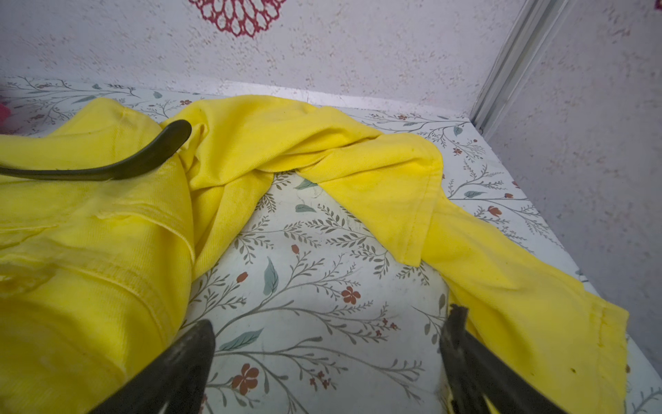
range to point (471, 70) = 0.422 m
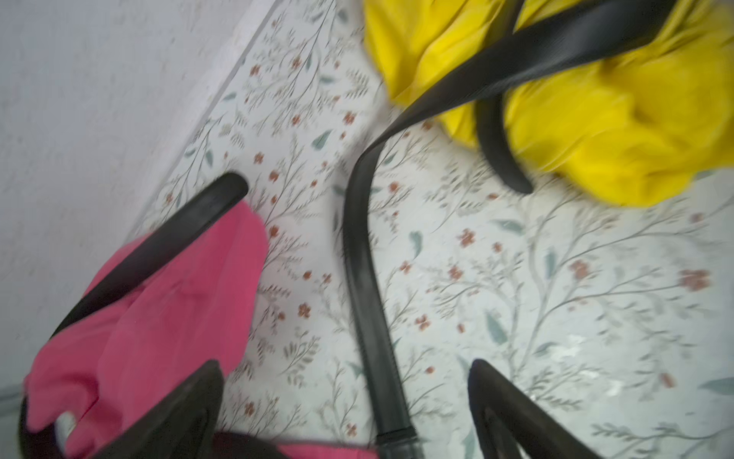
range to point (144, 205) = 0.440 m
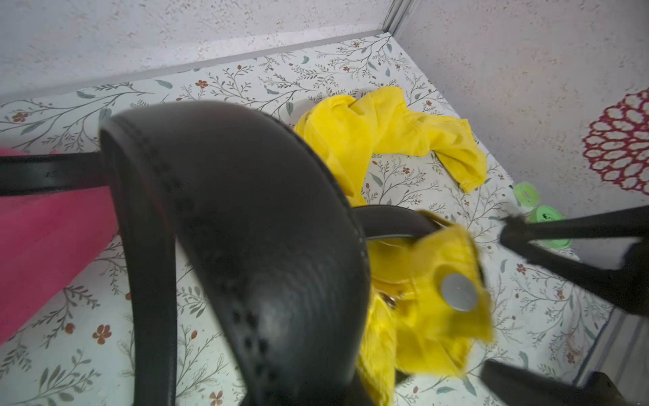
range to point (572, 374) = 0.333 m
